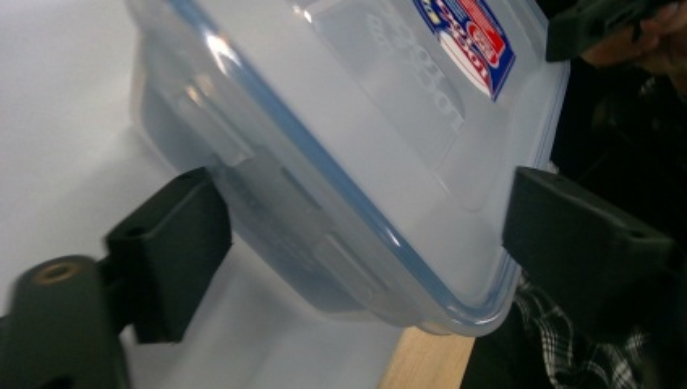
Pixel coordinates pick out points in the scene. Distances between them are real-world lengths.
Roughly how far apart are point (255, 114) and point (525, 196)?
0.244ft

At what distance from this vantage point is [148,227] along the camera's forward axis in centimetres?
6.9

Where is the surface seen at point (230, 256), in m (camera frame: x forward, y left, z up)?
(0.125, 0.040, -0.022)

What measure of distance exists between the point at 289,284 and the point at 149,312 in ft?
0.222

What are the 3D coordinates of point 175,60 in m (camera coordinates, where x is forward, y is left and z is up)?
(0.076, 0.037, 0.029)

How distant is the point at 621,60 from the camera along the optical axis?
228 millimetres

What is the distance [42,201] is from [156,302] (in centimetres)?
6.7

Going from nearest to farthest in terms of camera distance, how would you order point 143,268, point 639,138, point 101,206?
point 143,268
point 101,206
point 639,138

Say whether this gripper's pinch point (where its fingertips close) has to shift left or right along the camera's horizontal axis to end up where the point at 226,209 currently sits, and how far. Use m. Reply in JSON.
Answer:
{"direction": "left", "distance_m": 0.044}

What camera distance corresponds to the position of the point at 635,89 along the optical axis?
31.3 centimetres

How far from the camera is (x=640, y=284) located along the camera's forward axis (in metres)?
0.070

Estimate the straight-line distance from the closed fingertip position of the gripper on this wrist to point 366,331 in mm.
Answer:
66

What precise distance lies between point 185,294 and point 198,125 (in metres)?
0.040

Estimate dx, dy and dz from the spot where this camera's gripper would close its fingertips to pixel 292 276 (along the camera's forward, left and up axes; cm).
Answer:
(1.2, 2.8, -2.7)

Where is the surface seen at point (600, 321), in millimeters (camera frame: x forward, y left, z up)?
(75, -55, -27)

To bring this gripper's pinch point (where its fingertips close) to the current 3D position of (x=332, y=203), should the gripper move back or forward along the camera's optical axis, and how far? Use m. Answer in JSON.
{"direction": "back", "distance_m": 0.033}

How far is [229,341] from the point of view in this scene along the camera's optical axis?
118mm

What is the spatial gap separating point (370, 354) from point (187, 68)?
4.90 inches

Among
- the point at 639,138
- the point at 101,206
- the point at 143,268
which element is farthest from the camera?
the point at 639,138

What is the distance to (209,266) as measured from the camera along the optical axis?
9.4 centimetres

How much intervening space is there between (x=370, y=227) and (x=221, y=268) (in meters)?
0.069

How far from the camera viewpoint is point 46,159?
0.110 m

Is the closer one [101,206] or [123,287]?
[123,287]

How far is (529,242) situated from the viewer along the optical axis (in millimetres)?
95

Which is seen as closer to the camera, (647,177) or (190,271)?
(190,271)

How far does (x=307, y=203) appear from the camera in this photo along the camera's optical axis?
8.2 cm
